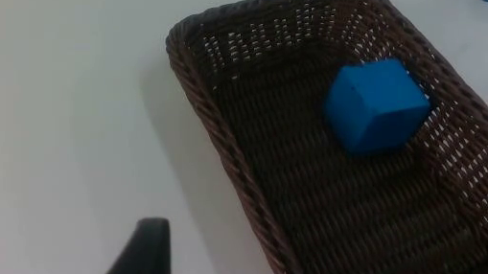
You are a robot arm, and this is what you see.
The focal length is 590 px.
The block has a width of 7.2 cm.
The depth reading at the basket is 42.4 cm.
